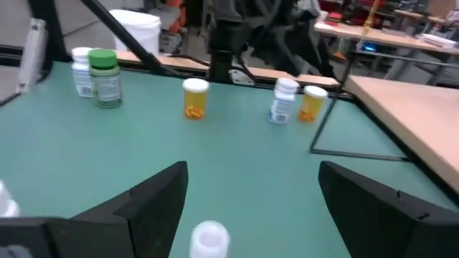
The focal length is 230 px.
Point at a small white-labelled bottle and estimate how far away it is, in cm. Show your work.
Location: (287, 86)
Edges: (278, 123), (289, 79)
Size in the image = sqrt((289 - 278)^2 + (123 - 79)^2) = 45 px
Real size ≈ 8.7 cm
Distance from the camera = focal length * real size / size in the image = 230 * 8.7 / 45 = 44.5 cm
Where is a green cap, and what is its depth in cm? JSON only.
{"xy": [102, 56], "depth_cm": 37.7}
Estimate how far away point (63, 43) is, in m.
0.491
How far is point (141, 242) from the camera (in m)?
0.065
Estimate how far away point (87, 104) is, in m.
0.418
